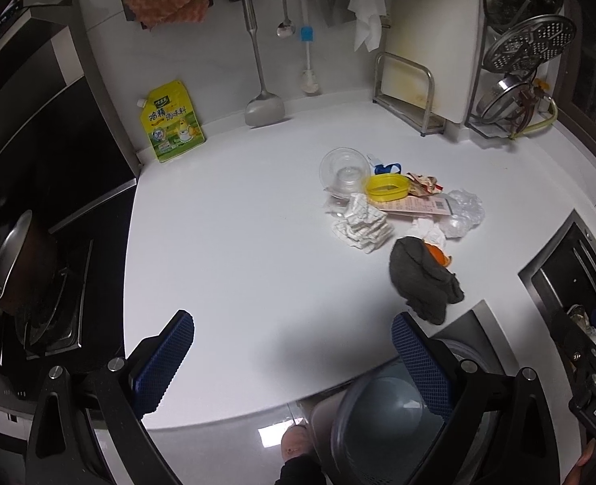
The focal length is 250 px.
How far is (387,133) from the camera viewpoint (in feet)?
1.65

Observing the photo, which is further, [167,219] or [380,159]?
[380,159]

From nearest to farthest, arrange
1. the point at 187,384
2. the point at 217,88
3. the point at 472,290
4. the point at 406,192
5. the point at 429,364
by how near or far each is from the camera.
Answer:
1. the point at 429,364
2. the point at 187,384
3. the point at 472,290
4. the point at 406,192
5. the point at 217,88

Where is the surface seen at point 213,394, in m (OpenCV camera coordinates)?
(-0.093, 0.169, 0.227)

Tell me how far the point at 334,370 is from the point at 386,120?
57.4cm

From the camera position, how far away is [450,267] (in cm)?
29.6

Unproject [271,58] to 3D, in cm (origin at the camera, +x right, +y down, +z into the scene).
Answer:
(-5.8, -42.6, 45.6)

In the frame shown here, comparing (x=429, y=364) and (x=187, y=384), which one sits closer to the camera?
(x=429, y=364)

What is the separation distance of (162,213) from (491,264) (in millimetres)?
559

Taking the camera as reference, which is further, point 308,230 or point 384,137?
point 384,137

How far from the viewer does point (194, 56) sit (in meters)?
0.39

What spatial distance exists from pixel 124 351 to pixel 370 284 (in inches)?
13.58

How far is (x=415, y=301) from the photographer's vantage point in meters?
0.26

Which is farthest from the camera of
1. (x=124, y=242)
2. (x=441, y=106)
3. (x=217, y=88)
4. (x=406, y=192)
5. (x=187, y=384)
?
(x=217, y=88)

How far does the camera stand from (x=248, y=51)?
425mm

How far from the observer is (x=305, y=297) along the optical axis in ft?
0.96

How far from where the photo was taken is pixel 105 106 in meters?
0.34

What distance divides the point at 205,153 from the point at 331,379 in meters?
0.51

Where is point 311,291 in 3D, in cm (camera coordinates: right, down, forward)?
(1.7, 5.9, 29.7)

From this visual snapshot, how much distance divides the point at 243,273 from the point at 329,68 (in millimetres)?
549

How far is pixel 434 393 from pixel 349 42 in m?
0.69

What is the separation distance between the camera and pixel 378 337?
255 mm

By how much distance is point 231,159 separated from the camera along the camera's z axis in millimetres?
480
